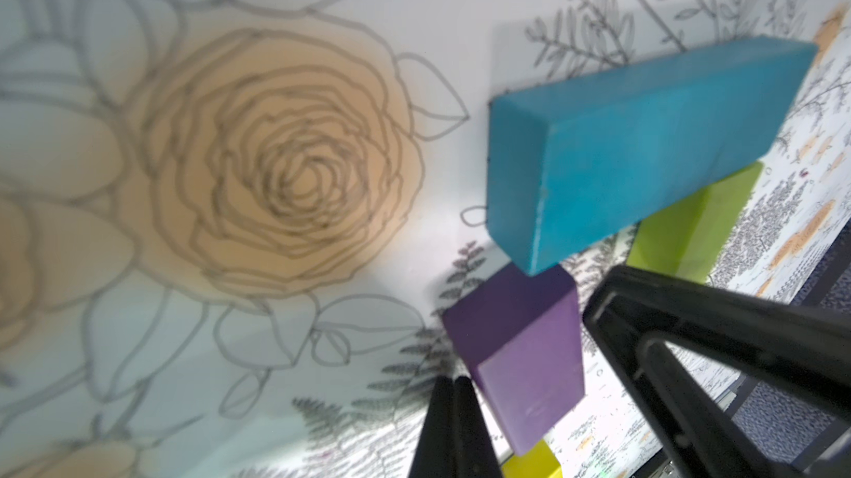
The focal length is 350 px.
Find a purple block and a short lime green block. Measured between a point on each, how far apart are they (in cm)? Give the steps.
Purple block: at (513, 325), depth ≈ 7.7 cm
Short lime green block: at (683, 235), depth ≈ 9.9 cm
Difference across the image ≈ 5.5 cm
Depth difference = 9.9 − 7.7 = 2.2 cm
Distance = √(difference across the image² + depth difference²) = √(5.5² + 2.2²) = 5.9 cm
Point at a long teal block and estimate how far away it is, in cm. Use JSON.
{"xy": [614, 142], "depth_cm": 6.0}
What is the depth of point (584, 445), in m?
0.204
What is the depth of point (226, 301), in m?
0.052
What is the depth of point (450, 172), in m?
0.063
